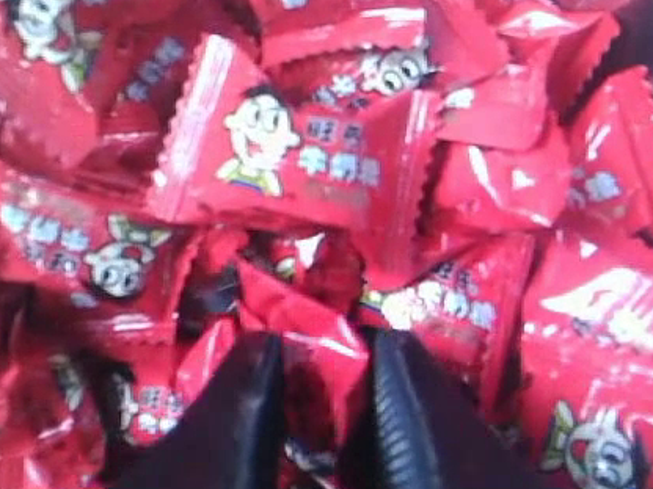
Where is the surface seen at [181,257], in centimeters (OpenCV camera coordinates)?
(-2.4, 0.2, 12.9)

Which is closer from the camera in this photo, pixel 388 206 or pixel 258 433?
pixel 258 433

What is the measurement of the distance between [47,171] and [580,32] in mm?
88

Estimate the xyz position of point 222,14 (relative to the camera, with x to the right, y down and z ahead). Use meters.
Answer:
(-0.018, -0.040, 0.131)

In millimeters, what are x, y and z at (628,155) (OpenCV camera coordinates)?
(49, -14, 124)

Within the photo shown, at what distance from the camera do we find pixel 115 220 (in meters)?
0.121

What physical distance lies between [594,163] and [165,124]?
7.3cm

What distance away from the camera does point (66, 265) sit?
0.123m

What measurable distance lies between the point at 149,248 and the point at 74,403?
3.1 centimetres

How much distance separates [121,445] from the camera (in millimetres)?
138

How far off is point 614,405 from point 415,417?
44mm

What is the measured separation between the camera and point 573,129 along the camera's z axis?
128 mm

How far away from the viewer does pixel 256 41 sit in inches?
5.21

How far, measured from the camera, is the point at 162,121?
0.134 metres

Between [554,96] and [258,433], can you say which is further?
[554,96]

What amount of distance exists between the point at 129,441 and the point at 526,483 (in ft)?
0.269

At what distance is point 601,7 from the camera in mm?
125

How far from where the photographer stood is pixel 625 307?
0.398 feet

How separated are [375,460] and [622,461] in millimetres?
39

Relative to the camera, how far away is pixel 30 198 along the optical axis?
0.390 ft
